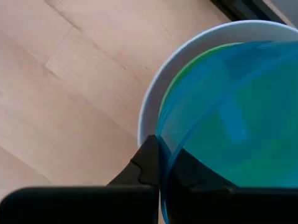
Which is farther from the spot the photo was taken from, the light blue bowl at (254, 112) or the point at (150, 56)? point at (150, 56)
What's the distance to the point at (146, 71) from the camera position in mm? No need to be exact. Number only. 205
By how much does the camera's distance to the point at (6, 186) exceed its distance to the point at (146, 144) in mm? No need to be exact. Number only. 119
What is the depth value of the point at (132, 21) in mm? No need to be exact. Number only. 196
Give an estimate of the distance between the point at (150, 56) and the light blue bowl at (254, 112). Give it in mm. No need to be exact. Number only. 111
